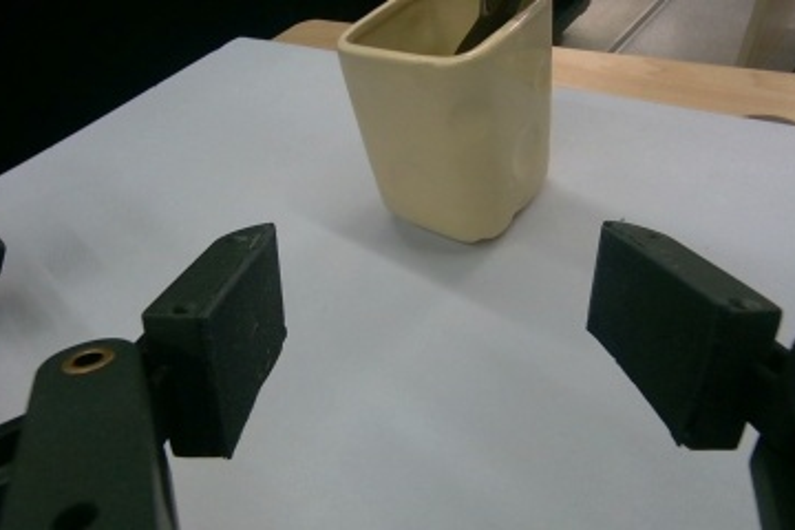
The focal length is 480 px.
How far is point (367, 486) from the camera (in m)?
0.194
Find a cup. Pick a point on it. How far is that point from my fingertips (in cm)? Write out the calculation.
Where the fingertips would meet: pixel (441, 292), depth: about 11.2 cm
Cup: pixel (451, 107), depth: about 20.4 cm
Forward = object depth - fingertip depth = 20.4 - 11.2 = 9.2 cm
Right of the fingertips: about 1.2 cm
Down from the fingertips: about -7.4 cm
Distance = sqrt(forward^2 + right^2 + down^2) = sqrt(9.2^2 + 1.2^2 + (-7.4)^2) = 11.9 cm
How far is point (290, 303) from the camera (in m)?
0.272
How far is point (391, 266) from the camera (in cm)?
27.6
